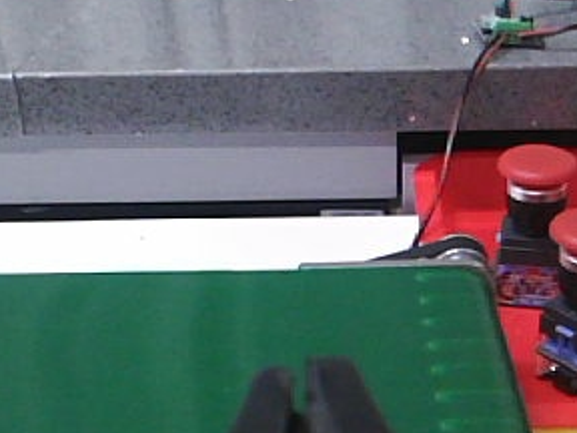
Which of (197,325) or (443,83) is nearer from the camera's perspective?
(197,325)

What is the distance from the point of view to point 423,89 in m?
0.547

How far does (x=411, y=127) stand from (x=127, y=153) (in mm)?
172

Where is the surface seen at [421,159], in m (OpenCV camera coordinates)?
(0.079, -0.034, 0.581)

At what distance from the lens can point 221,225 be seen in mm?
595

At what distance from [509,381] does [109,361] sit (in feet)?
0.458

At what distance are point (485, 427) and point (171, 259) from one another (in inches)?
11.25

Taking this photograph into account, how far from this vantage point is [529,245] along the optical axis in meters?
0.472

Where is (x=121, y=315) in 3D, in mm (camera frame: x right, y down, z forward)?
(-64, 38, 378)

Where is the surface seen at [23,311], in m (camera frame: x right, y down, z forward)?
(-0.103, 0.037, 0.384)

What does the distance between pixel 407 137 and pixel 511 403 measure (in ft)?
0.907

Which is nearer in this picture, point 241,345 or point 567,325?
point 241,345

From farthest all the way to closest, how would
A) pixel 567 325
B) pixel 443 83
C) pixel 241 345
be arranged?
pixel 443 83, pixel 567 325, pixel 241 345

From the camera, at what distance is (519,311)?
48.6 centimetres

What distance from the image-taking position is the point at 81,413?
1.070ft

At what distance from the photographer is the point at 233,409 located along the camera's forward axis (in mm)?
324

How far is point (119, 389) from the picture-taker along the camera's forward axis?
0.337 m

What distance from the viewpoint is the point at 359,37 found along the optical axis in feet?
1.962

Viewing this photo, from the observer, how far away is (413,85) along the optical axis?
547 mm

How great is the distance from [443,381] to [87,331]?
0.133 meters

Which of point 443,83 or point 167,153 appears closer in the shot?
point 443,83

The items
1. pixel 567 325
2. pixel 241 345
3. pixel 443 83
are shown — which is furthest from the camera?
pixel 443 83

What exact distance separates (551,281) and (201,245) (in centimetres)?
20.4
